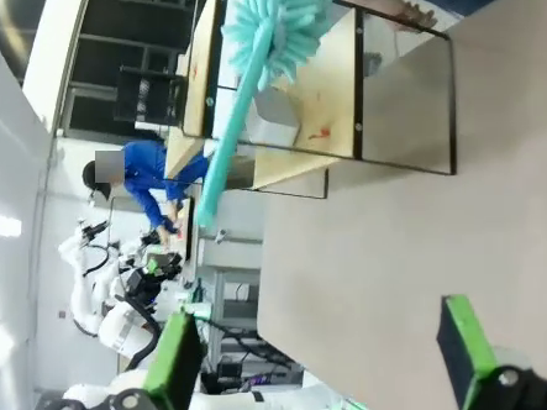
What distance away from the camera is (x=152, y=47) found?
6.09m

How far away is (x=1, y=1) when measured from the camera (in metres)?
5.15

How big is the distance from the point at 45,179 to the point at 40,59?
167.3 centimetres

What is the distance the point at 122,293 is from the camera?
3.750ft

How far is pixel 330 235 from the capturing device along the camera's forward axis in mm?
892

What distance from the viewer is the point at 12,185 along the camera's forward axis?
13.650 ft

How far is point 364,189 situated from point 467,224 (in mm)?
270

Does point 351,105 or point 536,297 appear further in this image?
point 351,105

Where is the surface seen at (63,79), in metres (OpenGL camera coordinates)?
(-2.908, 1.726, -5.600)

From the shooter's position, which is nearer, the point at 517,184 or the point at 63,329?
the point at 517,184

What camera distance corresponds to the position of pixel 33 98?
5.37m

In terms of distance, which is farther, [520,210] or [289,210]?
[289,210]

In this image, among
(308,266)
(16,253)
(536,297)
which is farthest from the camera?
(16,253)

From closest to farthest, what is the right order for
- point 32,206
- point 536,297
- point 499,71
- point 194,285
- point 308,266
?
point 536,297 < point 499,71 < point 308,266 < point 194,285 < point 32,206

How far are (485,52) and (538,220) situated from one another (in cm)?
23.0

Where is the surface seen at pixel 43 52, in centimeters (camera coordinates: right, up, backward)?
(-317.5, 209.7, -541.3)

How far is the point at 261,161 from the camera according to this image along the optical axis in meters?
0.85

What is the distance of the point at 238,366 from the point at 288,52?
2326mm

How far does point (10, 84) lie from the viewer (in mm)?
3546

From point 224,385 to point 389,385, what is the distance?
204.6 cm

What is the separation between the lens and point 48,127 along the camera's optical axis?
547.1cm

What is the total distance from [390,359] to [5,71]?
3961 millimetres

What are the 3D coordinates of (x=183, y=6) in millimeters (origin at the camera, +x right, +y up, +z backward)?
(-1343, 2976, -6211)
